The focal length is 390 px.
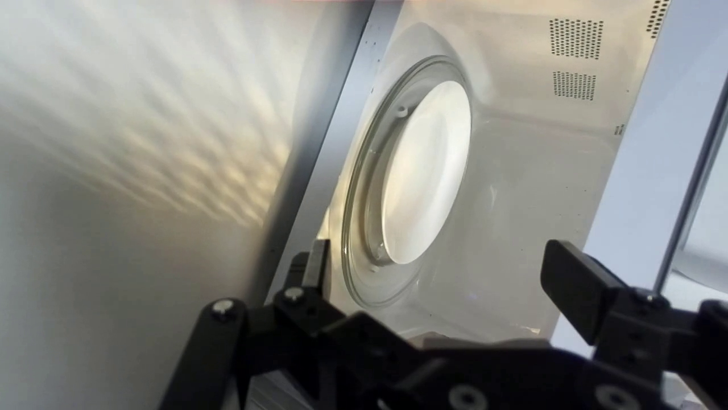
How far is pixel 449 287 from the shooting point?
527mm

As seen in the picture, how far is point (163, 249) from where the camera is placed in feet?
0.809

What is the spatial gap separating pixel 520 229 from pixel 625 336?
435 millimetres

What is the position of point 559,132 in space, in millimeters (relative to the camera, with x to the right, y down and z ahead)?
(247, -88, 476)

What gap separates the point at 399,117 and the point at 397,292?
212 mm

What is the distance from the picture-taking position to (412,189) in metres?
0.419

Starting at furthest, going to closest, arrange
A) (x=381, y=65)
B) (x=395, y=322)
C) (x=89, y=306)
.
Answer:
(x=395, y=322) > (x=381, y=65) > (x=89, y=306)

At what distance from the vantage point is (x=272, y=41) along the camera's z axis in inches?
10.61

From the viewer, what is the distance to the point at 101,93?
0.194 metres

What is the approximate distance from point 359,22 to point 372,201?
0.154m

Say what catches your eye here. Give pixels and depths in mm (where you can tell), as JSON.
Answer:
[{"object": "glass turntable", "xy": [382, 286]}, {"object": "white dish", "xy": [429, 171], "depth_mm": 437}]

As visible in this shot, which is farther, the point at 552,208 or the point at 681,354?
the point at 552,208

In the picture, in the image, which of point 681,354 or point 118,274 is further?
point 118,274

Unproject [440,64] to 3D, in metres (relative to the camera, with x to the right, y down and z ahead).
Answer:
(0.076, -0.130, 0.361)

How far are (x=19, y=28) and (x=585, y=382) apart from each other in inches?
9.22

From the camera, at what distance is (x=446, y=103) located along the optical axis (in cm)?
38.5

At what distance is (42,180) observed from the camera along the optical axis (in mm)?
185

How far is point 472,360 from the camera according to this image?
0.085 m
